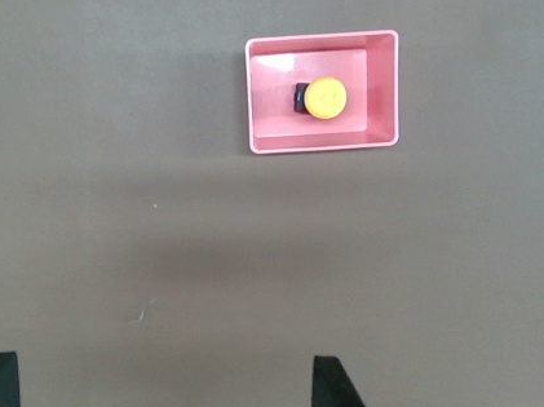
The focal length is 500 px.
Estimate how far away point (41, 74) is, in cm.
54.6
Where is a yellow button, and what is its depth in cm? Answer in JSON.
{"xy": [324, 97], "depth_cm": 46.9}
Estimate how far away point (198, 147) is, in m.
0.559
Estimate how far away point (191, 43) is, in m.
0.540
